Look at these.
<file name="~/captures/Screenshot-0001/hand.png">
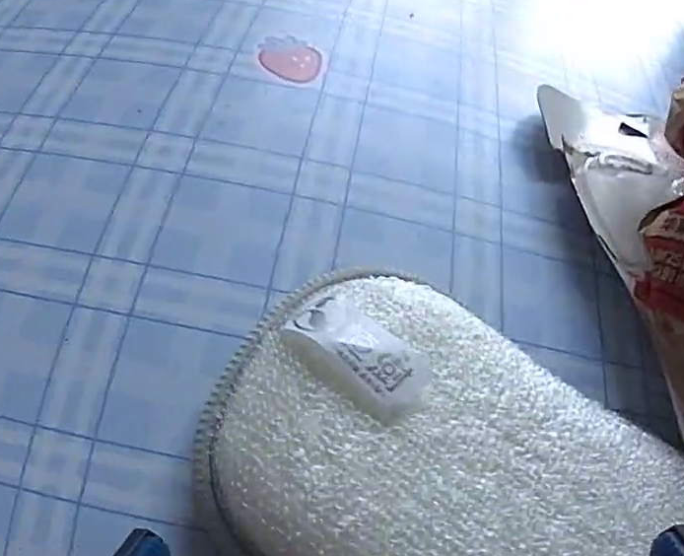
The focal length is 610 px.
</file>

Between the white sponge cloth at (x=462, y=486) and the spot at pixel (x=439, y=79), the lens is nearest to the white sponge cloth at (x=462, y=486).
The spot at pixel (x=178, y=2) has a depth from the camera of 9.2 inches.
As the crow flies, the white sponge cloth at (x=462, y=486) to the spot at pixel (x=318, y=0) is 8.4 inches.
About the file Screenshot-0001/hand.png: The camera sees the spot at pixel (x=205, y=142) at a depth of 7.6 inches.
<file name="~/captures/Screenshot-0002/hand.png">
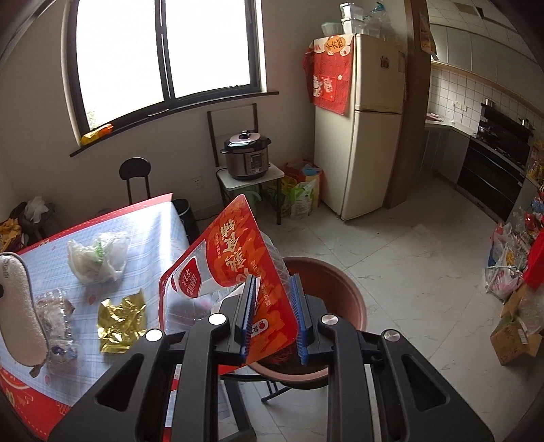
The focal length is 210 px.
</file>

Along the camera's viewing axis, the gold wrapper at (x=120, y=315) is 11.6 inches out.
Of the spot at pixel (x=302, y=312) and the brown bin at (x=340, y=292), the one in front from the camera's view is the spot at pixel (x=302, y=312).
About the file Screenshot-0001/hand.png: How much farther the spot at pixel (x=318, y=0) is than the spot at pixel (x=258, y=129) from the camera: 2.0 inches.
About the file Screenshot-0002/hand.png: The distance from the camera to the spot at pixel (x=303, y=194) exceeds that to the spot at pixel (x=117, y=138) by 19.8 inches.
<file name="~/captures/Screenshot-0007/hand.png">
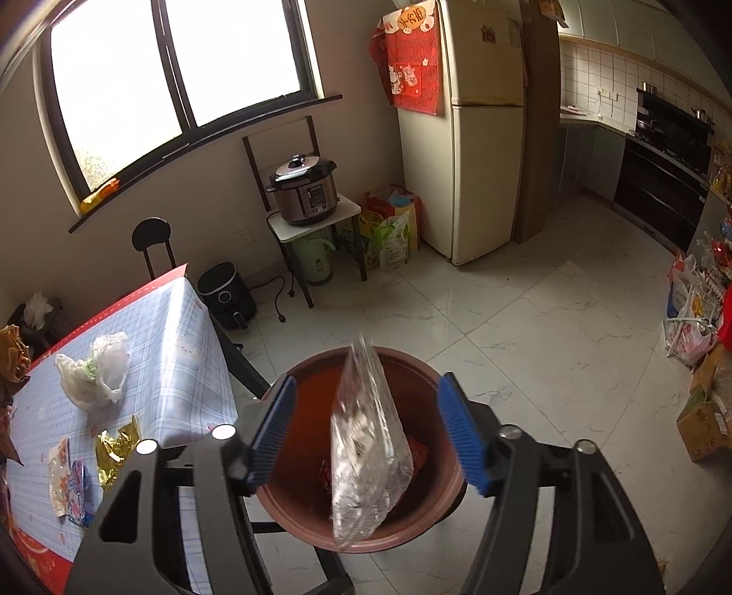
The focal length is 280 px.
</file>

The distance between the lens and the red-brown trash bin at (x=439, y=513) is 8.4 inches.
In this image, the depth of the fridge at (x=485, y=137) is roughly 39.7 inches.
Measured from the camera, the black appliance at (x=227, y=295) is 50.6 inches away.
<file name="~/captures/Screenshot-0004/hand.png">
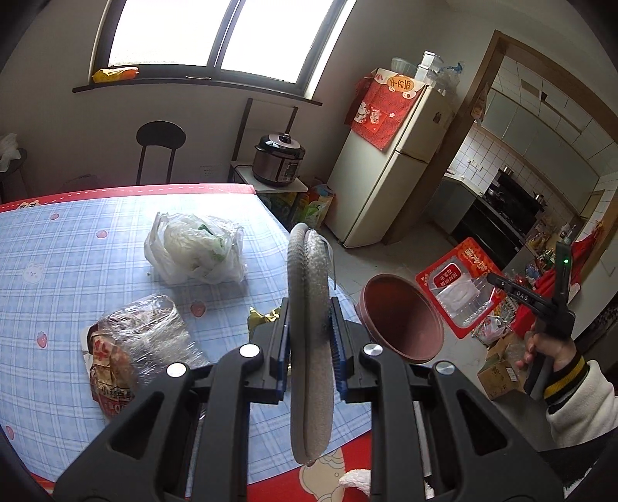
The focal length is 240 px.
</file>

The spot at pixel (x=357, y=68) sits 53.9 inches from the camera.
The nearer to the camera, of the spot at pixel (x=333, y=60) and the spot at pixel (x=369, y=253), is the spot at pixel (x=333, y=60).
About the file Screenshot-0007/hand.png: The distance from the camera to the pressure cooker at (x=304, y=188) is 41.1 inches.
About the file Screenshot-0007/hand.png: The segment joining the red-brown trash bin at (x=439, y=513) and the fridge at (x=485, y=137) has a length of 52.0 inches.
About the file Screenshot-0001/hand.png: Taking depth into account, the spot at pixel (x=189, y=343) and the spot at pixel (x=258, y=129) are 3.2 inches apart.
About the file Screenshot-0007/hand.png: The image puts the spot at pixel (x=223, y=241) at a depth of 54.6 inches.
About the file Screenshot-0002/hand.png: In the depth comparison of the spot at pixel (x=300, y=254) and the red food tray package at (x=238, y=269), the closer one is the red food tray package at (x=238, y=269).
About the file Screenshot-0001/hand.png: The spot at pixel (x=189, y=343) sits 6.1 inches from the camera.
